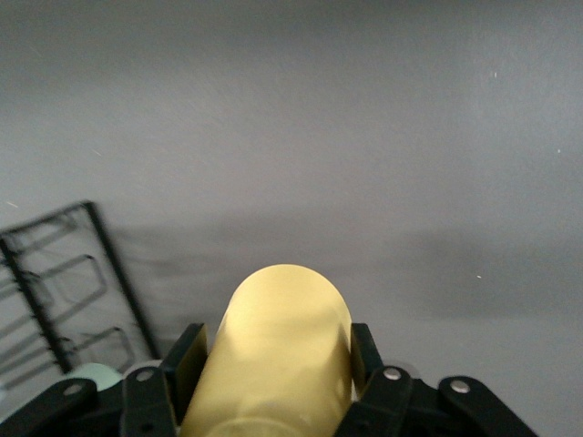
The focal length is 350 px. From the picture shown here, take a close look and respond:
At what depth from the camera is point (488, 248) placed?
12.28 inches

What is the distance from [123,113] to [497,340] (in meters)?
0.42

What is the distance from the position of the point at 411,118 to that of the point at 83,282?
0.39 metres

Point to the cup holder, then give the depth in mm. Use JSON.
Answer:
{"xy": [64, 291], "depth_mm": 409}

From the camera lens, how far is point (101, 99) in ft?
1.13

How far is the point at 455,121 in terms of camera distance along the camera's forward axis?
0.29 metres

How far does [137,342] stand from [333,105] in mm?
341

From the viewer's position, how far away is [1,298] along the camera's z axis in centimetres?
42.8

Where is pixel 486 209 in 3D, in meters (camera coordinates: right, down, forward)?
(0.168, -0.009, 0.305)

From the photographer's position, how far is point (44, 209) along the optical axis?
0.39m

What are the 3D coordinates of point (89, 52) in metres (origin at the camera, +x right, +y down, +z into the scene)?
(-0.196, -0.161, 0.335)

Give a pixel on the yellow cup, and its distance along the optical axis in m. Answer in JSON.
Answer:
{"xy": [279, 356], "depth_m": 0.111}

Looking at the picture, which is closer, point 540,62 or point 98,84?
point 540,62

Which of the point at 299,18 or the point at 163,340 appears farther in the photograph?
the point at 163,340

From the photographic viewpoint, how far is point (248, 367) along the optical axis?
0.11m

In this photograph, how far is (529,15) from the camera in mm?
266

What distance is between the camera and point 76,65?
0.34 m

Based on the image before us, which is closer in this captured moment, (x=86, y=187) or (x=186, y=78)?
(x=186, y=78)

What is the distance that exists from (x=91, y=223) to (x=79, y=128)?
99mm
